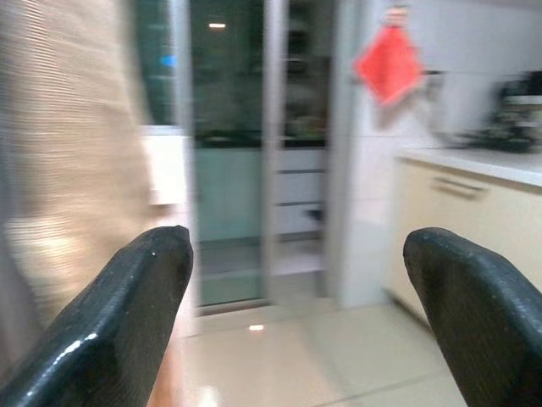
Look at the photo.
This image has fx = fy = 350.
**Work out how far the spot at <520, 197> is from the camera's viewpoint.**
It's 98.8 cm away.

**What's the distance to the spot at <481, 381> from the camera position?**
6.9 cm or so.

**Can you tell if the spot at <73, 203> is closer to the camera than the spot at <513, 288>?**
No

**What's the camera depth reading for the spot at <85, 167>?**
Close to 20.5 cm.

